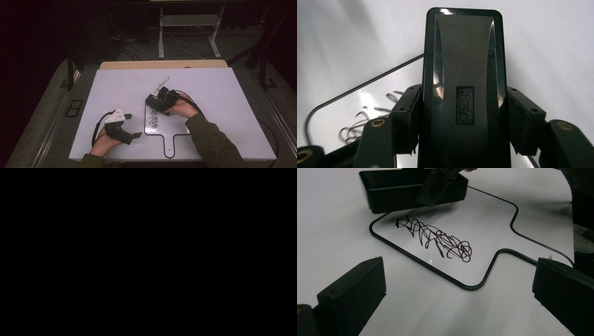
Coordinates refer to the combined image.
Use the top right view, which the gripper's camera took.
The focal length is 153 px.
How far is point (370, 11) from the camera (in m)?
0.171
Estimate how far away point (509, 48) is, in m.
0.157
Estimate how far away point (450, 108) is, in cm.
7.5
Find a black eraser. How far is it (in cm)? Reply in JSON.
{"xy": [464, 86], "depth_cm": 7.6}
